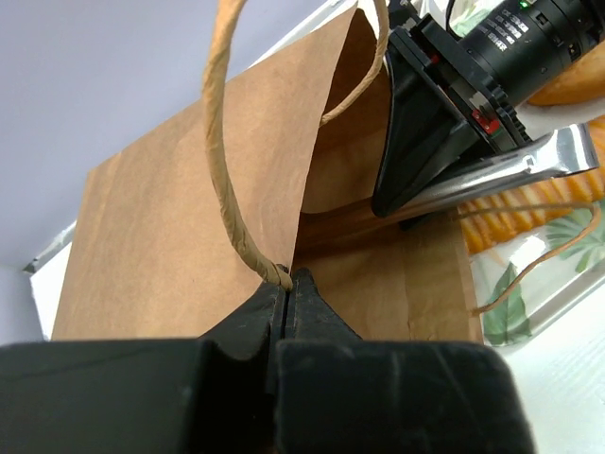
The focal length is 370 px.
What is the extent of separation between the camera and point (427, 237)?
289 millimetres

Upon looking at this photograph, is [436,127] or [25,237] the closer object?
[436,127]

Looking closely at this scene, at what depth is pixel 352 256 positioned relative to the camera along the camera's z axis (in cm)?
31.4

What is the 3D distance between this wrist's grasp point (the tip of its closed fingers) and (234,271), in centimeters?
3.0

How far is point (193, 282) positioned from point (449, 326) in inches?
7.01

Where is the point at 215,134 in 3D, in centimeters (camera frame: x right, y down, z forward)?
(-2.3, -2.4, 9.3)

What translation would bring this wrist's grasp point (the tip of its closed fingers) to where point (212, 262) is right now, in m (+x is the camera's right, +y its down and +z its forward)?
(-0.039, -0.002, 0.029)

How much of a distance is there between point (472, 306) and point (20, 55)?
0.499 m

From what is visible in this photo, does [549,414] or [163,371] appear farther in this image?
[549,414]

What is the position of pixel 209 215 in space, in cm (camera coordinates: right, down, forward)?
(-5.0, -0.9, 19.4)

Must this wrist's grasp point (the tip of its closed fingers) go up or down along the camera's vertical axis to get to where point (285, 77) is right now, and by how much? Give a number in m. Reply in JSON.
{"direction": "up", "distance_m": 0.099}

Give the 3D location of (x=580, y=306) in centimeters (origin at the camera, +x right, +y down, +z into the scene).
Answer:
(21.2, 5.7, 28.1)

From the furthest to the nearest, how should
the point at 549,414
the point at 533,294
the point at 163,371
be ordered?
the point at 533,294
the point at 549,414
the point at 163,371

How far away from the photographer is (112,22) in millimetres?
411

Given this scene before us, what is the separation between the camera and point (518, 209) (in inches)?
11.50

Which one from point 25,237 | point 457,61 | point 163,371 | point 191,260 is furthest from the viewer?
point 25,237

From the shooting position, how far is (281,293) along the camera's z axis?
4.33 inches

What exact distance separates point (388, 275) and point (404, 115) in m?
0.123

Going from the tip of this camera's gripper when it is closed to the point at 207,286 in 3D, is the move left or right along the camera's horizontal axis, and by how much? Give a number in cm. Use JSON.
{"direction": "left", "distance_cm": 4.0}

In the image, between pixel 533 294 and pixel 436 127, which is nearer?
pixel 436 127

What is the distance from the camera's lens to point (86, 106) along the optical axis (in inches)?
18.02

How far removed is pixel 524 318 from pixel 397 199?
0.156 m

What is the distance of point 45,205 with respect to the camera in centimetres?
51.4

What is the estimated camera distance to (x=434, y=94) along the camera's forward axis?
220 mm

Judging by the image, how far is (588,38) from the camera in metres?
0.206

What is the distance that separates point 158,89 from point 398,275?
0.406m

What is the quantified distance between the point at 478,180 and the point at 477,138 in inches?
0.97
